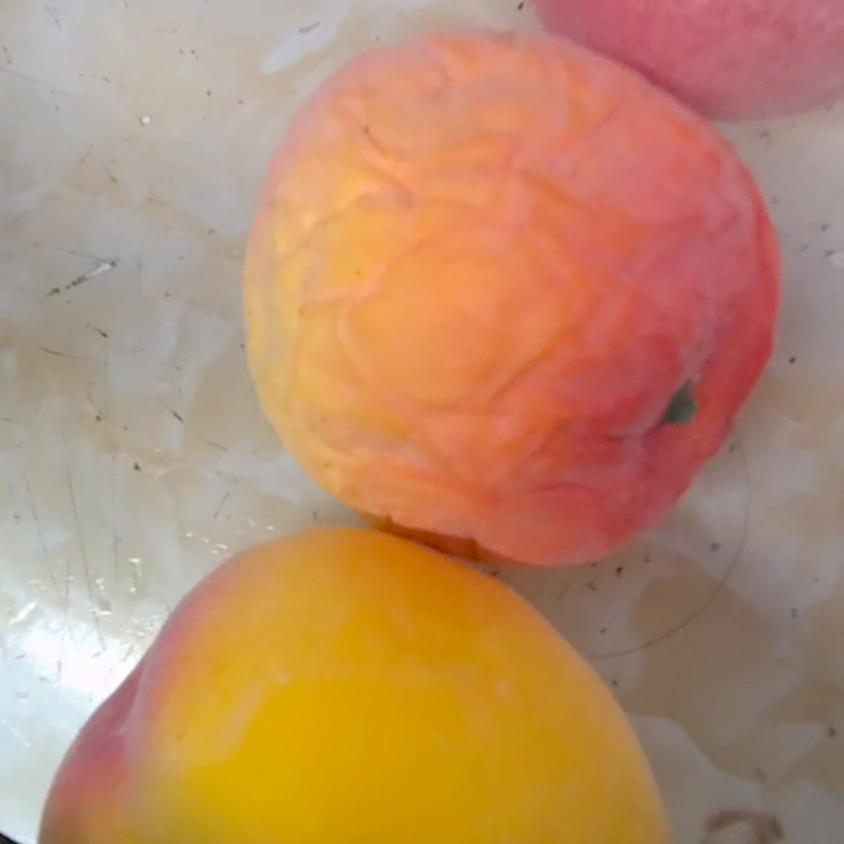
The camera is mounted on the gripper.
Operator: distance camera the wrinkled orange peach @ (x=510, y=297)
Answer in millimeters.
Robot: 91 mm.
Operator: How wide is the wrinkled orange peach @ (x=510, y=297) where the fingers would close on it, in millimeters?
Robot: It measures about 71 mm.
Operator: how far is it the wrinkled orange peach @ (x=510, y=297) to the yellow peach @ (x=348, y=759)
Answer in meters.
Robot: I get 0.050 m.
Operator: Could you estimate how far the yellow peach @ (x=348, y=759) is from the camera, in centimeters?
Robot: About 8.5 cm.
